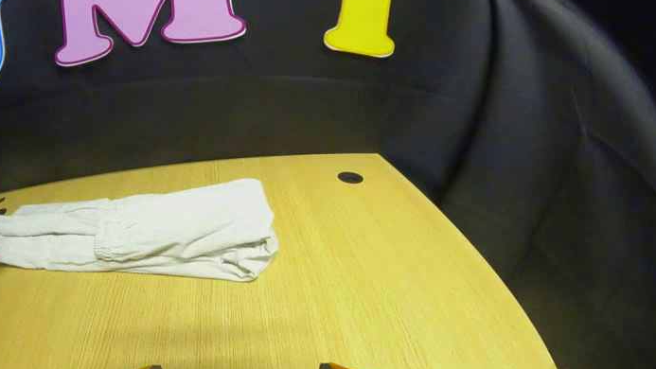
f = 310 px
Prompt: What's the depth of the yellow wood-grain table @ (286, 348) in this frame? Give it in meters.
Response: It's 0.277 meters away.

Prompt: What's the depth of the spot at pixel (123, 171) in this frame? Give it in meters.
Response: It's 0.617 meters away.

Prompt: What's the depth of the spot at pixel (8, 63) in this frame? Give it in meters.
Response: It's 0.304 meters away.

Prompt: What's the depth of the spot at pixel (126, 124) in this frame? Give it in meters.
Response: It's 0.537 meters away.

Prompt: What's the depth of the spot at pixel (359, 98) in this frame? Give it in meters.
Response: It's 0.678 meters away.

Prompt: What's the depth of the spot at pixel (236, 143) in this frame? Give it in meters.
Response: It's 0.676 meters away.

